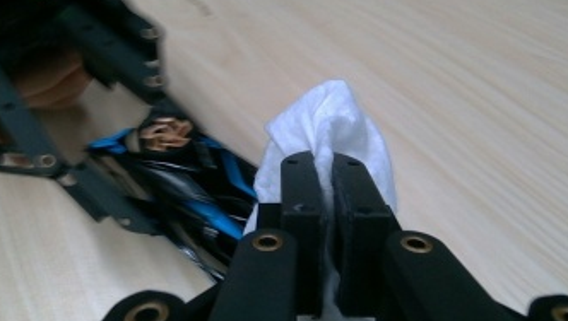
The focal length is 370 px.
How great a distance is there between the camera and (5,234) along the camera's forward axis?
188 mm

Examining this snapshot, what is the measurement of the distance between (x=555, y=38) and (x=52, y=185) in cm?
35.5

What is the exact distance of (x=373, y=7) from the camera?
0.307m

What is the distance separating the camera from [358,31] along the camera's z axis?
0.942ft

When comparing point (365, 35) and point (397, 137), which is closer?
point (397, 137)

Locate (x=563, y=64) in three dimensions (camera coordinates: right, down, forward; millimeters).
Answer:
(194, -67, 256)

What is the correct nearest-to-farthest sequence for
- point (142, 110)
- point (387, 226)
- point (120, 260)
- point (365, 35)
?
point (387, 226)
point (120, 260)
point (142, 110)
point (365, 35)

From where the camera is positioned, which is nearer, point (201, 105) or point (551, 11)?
point (201, 105)

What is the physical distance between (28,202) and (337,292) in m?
0.193

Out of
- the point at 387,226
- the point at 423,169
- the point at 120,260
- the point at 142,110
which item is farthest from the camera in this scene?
the point at 142,110

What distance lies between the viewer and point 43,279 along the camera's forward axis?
0.173 metres

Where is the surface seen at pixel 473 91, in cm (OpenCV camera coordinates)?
(12.4, -4.5, 24.2)

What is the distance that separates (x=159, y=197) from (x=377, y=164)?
7.9 cm

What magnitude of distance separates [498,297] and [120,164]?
167 millimetres

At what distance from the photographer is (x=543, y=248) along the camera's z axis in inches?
6.91

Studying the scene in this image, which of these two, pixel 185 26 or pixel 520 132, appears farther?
pixel 185 26

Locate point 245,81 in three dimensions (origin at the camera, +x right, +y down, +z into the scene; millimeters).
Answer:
(-26, -55, 255)

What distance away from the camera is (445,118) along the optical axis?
0.228 m

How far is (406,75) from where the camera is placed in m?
0.254

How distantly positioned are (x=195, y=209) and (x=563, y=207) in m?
0.182

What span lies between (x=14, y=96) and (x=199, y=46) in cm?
16.1

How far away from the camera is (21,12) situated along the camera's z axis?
0.142 meters

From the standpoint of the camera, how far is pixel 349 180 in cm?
8.7
